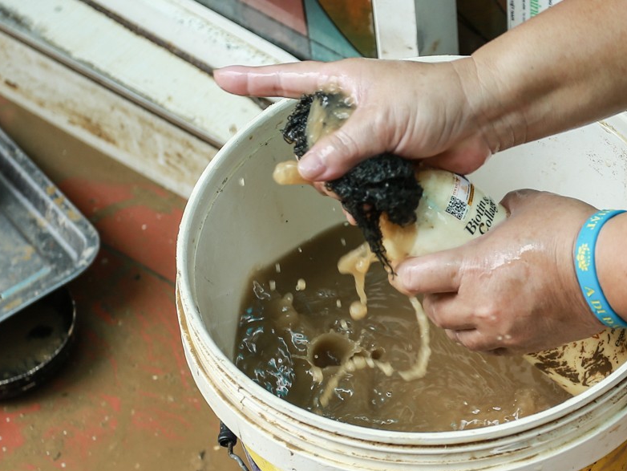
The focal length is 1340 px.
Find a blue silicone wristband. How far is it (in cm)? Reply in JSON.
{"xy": [590, 269], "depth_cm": 80.4}
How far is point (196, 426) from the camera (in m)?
1.250
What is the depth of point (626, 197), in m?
1.008
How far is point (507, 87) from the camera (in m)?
0.889
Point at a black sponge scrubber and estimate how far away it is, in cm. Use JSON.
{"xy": [363, 181], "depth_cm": 83.9}
